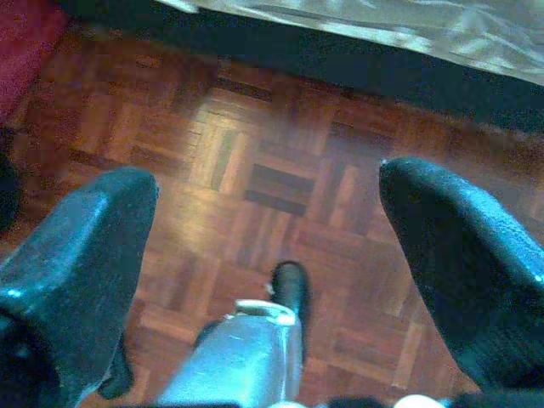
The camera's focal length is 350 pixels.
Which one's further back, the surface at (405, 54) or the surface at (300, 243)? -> the surface at (300, 243)
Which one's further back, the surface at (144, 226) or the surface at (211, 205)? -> the surface at (211, 205)
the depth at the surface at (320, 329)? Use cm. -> about 65.3 cm
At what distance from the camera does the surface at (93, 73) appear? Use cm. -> about 69.9 cm
